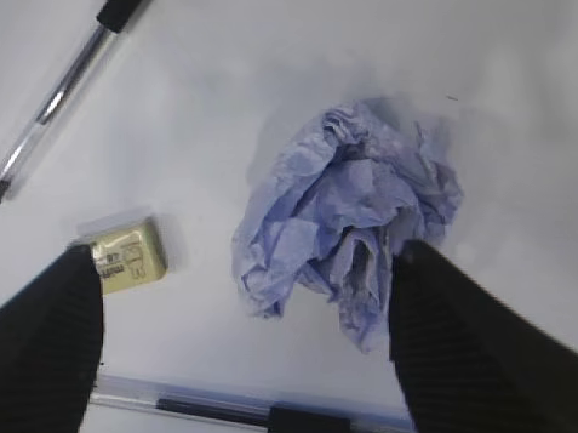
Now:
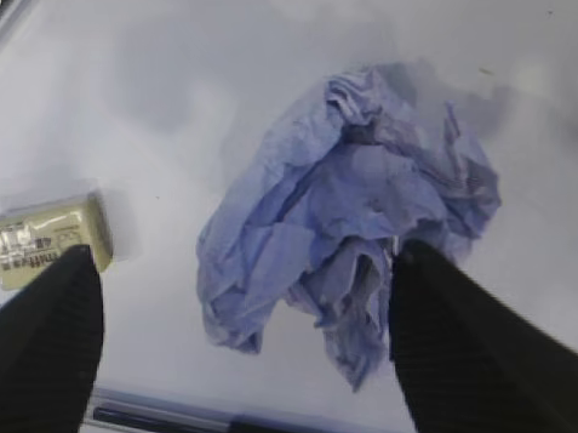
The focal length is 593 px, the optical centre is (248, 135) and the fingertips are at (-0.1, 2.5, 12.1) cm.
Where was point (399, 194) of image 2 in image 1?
[382, 192]
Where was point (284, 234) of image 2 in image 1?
[295, 226]
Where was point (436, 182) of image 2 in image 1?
[413, 183]
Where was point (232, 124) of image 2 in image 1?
[255, 157]
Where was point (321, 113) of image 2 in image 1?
[319, 136]
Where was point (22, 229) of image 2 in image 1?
[96, 248]
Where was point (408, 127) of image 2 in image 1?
[389, 143]
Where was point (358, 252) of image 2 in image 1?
[353, 238]
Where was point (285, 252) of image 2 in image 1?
[297, 239]
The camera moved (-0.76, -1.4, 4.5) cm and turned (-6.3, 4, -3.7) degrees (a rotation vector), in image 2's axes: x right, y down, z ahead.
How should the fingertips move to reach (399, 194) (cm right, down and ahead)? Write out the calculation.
Same point in image 1: (382, 192)
Lens distortion: small
Without the rotation = (382, 192) rotated by (6.3, -4, 3.7) degrees = (337, 133)
Parallax in x = 337 - 399 = -62 px
Pixels from centre = 337 - 248 = 89 px
Depth = (focal length * move right - pixels from centre * move ahead) / parallax = (593 * (-0.76) - 89 * 4.5) / (-62) = (-450.68 - 400.5) / (-62) = -851.18 / (-62) = 13.7 cm
Right of the camera = (x - centre x) * depth / focal length = (399 - 248) * 13.7 / 593 = 3.5 cm
Down from the camera = (y - centre y) * depth / focal length = (194 - 135) * 13.7 / 593 = 1.4 cm
From the fingertips = (right, down, depth) - fingertips = (3.5, 1.4, 13.7) - (-0.1, 2.5, 12.1) = (3.6, -1.1, 1.6) cm
Between the fingers? no
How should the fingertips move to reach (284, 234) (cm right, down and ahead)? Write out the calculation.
Same point in image 1: (295, 226)
Lens distortion: small
Without the rotation = (295, 226) rotated by (6.3, -4, 3.7) degrees = (249, 161)
Parallax in y = 161 - 234 = -73 px
Pixels from centre = 161 - 135 = 26 px
Depth = (focal length * move down - pixels from centre * move ahead) / parallax = (593 * (-1.4) - 26 * 4.5) / (-73) = (-830.2 - 117) / (-73) = -947.2 / (-73) = 13.0 cm
Right of the camera = (x - centre x) * depth / focal length = (284 - 248) * 13.0 / 593 = 0.8 cm
Down from the camera = (y - centre y) * depth / focal length = (234 - 135) * 13.0 / 593 = 2.2 cm
From the fingertips = (right, down, depth) - fingertips = (0.8, 2.2, 13.0) - (-0.1, 2.5, 12.1) = (0.9, -0.3, 0.9) cm
Between the fingers? maybe
